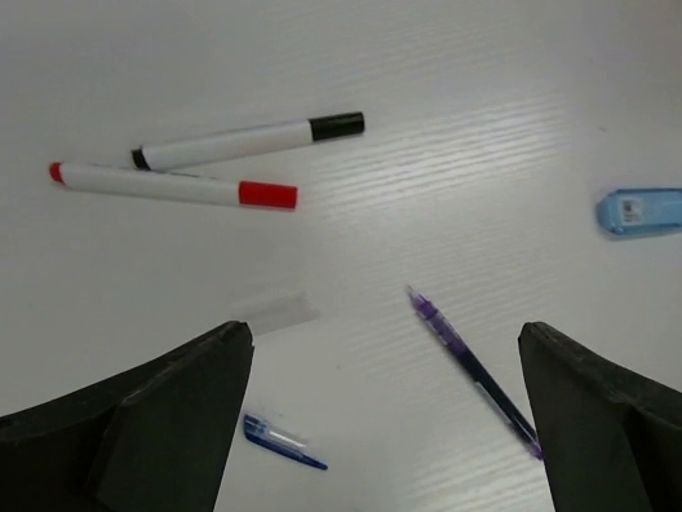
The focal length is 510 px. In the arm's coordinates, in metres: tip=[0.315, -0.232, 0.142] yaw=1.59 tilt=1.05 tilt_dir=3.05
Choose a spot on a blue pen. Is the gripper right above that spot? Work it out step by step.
Blue pen: pixel (261, 433)
Spot straight below the gripper: (351, 340)
Error right in the image ≈ -0.046 m
Error up in the image ≈ -0.048 m
Image right, in the arm's axes = (cos(yaw), sin(yaw)) = (cos(1.59), sin(1.59)) = (-0.019, 1.000)
Image up, in the arm's axes = (-sin(yaw), cos(yaw)) = (-1.000, -0.019)
Move = error right × image right + error up × image up = -0.046 × (-0.019, 1.000) + (-0.048) × (-1.000, -0.019) = (0.049, -0.045) m
Target = tip + move = (0.315, -0.232) + (0.049, -0.045) = (0.364, -0.277) m
Length of the move = √(0.049² + (-0.045)²) = 0.067 m
Lined up (within 0.02 m)? 0.067 ≥ 0.02, so no
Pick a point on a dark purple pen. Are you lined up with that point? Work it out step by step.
Dark purple pen: pixel (491, 391)
Spot straight below the gripper: (351, 340)
Error right in the image ≈ 0.076 m
Error up in the image ≈ -0.028 m
Image right, in the arm's axes = (cos(yaw), sin(yaw)) = (cos(1.59), sin(1.59)) = (-0.019, 1.000)
Image up, in the arm's axes = (-sin(yaw), cos(yaw)) = (-1.000, -0.019)
Move = error right × image right + error up × image up = 0.076 × (-0.019, 1.000) + (-0.028) × (-1.000, -0.019) = (0.027, 0.077) m
Target = tip + move = (0.315, -0.232) + (0.027, 0.077) = (0.342, -0.155) m
Length of the move = √(0.027² + 0.077²) = 0.082 m
Lined up (within 0.02 m)? 0.082 ≥ 0.02, so no
